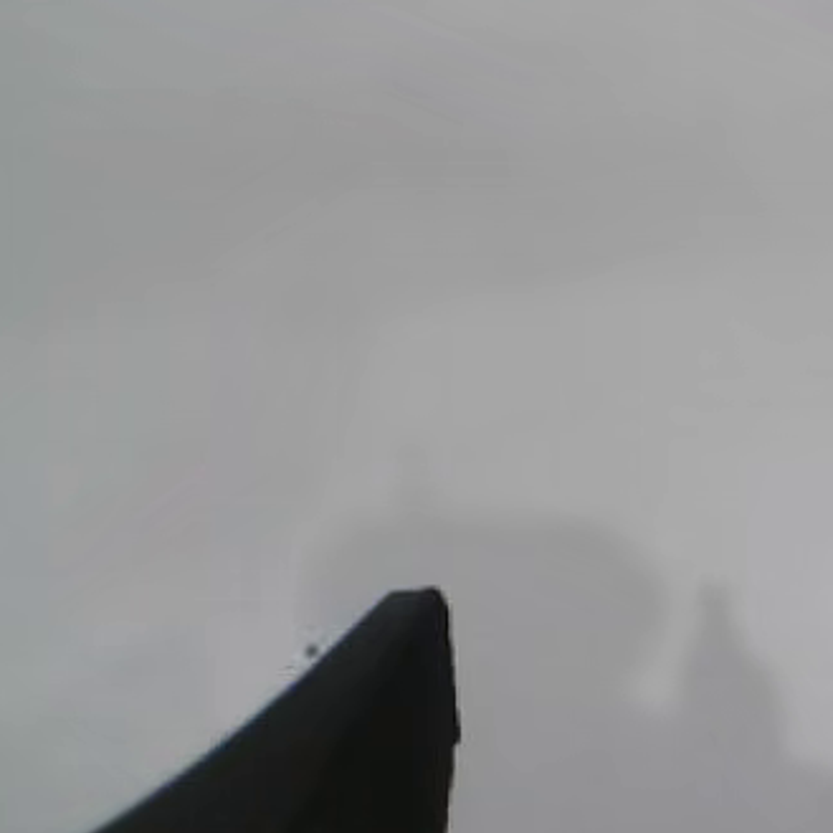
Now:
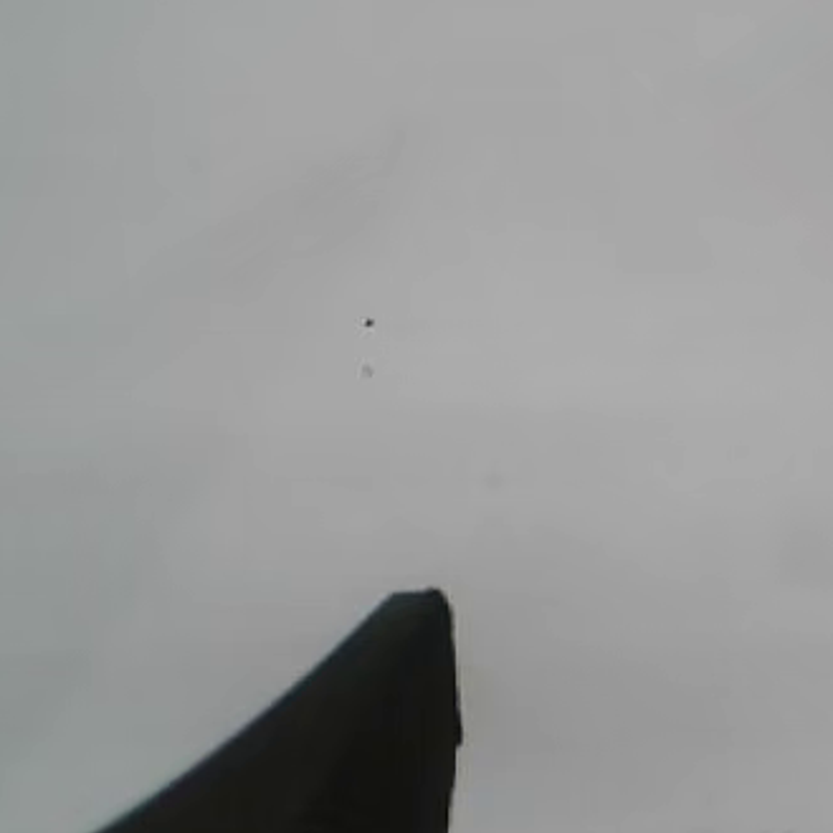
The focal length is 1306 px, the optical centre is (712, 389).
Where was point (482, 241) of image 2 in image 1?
[462, 490]
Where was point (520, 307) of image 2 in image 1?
[517, 608]
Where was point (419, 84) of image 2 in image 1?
[359, 200]
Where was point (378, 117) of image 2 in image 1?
[308, 262]
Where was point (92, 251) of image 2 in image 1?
out of view
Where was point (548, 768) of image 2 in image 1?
out of view
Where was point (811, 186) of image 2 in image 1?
out of view
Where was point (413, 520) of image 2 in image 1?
out of view
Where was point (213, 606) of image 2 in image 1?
out of view
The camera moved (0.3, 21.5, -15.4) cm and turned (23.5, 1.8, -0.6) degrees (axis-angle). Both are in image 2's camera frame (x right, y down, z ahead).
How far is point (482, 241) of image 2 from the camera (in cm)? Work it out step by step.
In image 1: (462, 490)
Lens distortion: small
Corrected for the turn = (462, 490) rotated by (-23.5, -1.8, 0.6) degrees = (379, 1081)
Parallax in y = 1081 - 241 = 840 px
Pixels from centre = 1081 - 389 = 692 px
Depth = (focal length * move down - pixels from centre * move ahead) / parallax = (1306 * 21.5 - 692 * (-15.4)) / 840 = (28079 - (-10656.8)) / 840 = 38735.8 / 840 = 46.1 cm
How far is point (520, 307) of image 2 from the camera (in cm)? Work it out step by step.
In image 1: (517, 608)
Lens distortion: small
Corrected for the turn = (517, 608) rotated by (-23.5, -1.8, 0.6) degrees = (430, 1238)
Parallax in y = 1238 - 307 = 931 px
Pixels from centre = 1238 - 389 = 849 px
Depth = (focal length * move down - pixels from centre * move ahead) / parallax = (1306 * 21.5 - 849 * (-15.4)) / 931 = (28079 - (-13074.6)) / 931 = 41153.6 / 931 = 44.2 cm
